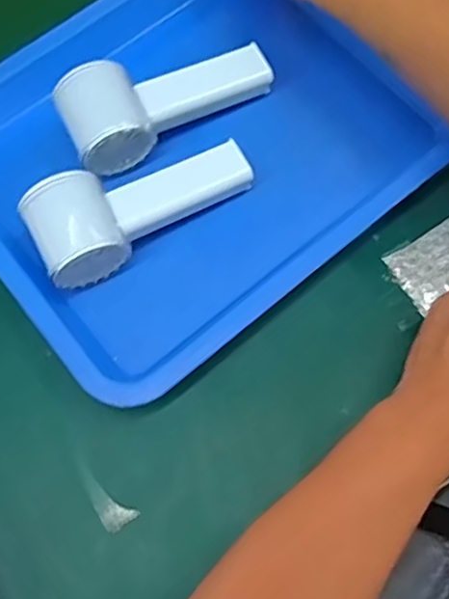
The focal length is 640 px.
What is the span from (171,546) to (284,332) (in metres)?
0.148

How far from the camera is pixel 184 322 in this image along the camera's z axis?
0.451m

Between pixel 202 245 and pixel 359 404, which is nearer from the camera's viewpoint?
pixel 359 404

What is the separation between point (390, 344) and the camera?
41.5 cm

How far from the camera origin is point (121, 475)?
0.397 m

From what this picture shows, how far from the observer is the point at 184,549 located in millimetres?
391

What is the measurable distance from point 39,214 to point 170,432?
0.521ft

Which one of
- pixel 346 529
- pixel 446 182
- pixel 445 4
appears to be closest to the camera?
pixel 346 529

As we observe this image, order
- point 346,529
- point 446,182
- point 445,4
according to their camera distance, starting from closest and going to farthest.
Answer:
point 346,529 → point 445,4 → point 446,182

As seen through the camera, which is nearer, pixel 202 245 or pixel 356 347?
pixel 356 347

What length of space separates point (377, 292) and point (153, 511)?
7.86 inches

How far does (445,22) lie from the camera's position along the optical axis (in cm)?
39.3

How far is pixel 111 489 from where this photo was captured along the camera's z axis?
0.394m

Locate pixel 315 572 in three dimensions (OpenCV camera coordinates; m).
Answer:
(0.048, 0.145, 0.344)

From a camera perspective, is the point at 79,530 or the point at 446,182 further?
the point at 446,182

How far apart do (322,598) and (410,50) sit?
0.330 meters

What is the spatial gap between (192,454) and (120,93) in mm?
244

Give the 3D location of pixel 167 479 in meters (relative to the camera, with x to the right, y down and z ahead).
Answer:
(-0.036, 0.112, 0.399)

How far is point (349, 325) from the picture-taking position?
0.413 metres

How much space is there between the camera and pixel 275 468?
404 millimetres

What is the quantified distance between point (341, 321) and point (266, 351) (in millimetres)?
52

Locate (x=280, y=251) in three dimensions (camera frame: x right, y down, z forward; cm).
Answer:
(4.2, -3.6, 47.7)

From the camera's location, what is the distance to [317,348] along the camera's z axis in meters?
0.411
